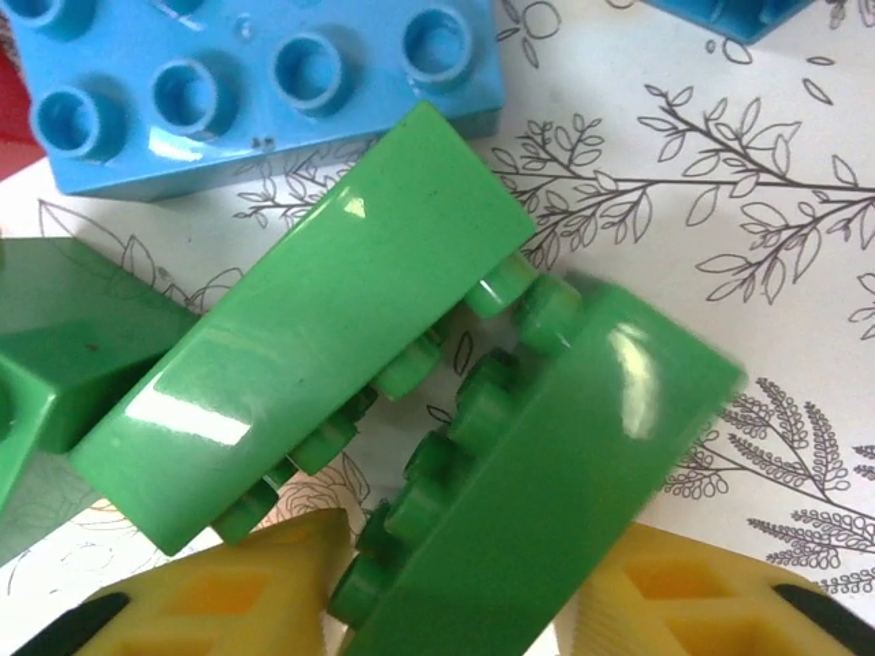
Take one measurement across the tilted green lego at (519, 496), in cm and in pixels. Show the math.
Real size ≈ 3.0 cm
Endpoints: (431, 434), (603, 555)
Apparent size = √((603 − 431)² + (555 − 434)²) = 210 px
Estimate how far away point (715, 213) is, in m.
0.09
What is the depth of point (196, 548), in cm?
10.4
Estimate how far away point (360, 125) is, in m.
0.07
